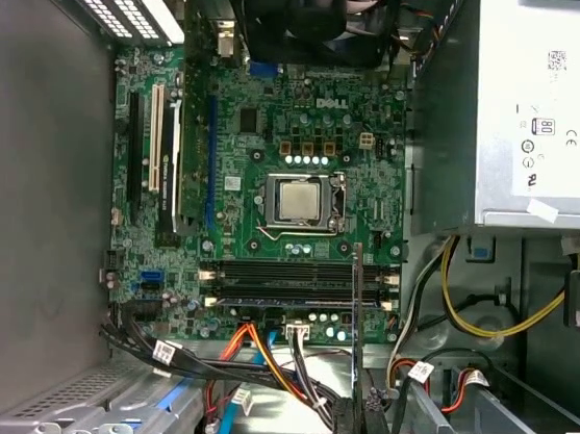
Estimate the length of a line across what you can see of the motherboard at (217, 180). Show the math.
Physical size ≈ 24.3 cm
Edges: (114, 173), (403, 194)
Apparent size = √((403 - 114)² + (194 - 173)²) = 290 px
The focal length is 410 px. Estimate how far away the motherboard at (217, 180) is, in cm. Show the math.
Depth = focal length · physical size / apparent size = 410 · 24.3 / 290 = 34.4 cm
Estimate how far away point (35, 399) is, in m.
0.254
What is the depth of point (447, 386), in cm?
35.6
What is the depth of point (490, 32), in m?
0.209
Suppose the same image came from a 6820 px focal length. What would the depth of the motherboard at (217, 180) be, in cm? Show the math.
Depth = focal length · physical size / apparent size = 6820 · 24.3 / 290 = 571.5 cm
